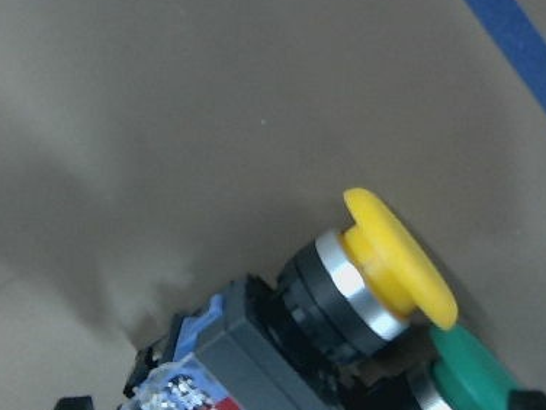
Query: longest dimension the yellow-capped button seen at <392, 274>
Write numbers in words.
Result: Four centimetres.
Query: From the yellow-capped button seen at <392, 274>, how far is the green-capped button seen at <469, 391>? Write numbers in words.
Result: Four centimetres.
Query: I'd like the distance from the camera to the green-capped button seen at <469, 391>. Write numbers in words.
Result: Sixteen centimetres.
